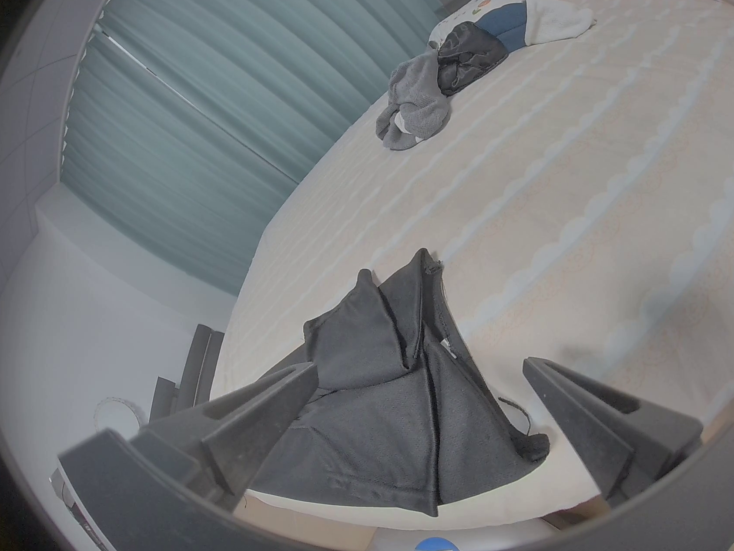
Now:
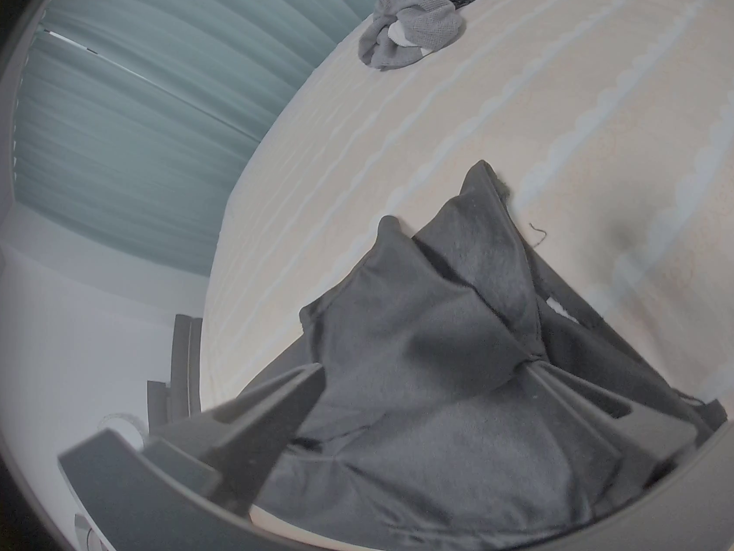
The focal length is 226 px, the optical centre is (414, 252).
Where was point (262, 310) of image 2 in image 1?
[280, 324]
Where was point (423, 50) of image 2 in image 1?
[417, 138]
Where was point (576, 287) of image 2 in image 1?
[455, 318]
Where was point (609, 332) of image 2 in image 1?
[466, 347]
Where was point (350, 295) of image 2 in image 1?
[339, 314]
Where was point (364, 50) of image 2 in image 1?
[380, 129]
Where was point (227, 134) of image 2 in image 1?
[269, 172]
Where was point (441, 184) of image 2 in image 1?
[401, 250]
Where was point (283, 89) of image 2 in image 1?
[321, 139]
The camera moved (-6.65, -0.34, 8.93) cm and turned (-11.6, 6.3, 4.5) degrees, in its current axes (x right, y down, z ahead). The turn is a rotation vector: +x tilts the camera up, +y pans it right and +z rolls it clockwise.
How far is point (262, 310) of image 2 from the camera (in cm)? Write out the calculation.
Match in image 1: (280, 324)
Lens distortion: too large to triangulate
Depth by eye ~ 30.5 cm
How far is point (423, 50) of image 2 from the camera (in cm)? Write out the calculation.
Match in image 1: (417, 138)
Lens distortion: too large to triangulate
Depth by eye ~ 24.5 cm
